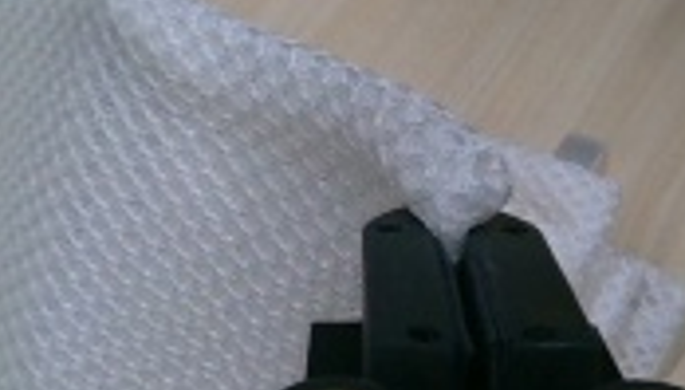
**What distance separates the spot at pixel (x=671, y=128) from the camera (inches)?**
8.8 inches.

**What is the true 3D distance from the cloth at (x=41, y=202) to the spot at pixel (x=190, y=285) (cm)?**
3.7 centimeters.

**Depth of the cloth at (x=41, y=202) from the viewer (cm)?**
17.6 centimeters.

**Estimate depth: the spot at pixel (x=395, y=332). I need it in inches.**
3.4 inches.

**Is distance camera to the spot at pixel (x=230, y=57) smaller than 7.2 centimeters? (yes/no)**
No.

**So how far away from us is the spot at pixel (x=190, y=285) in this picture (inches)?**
6.5 inches.

